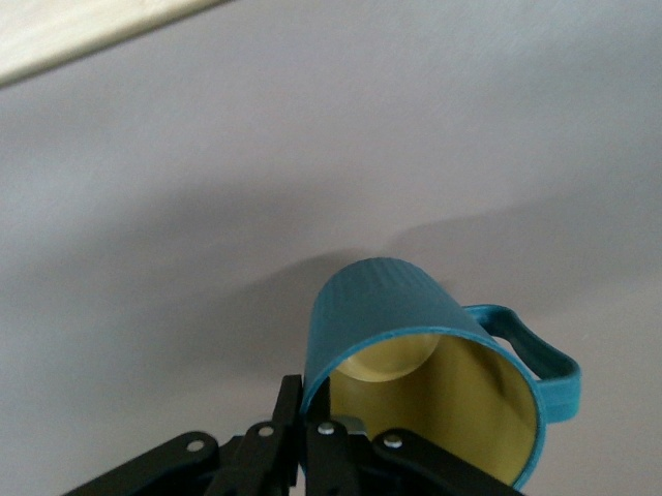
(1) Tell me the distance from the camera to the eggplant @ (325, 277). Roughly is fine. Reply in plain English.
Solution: The camera can't see the eggplant from here.
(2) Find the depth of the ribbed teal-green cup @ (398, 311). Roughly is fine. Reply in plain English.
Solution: Close to 15 cm.
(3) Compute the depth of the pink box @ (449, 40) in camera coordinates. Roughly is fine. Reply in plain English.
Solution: The camera can't see the pink box from here.
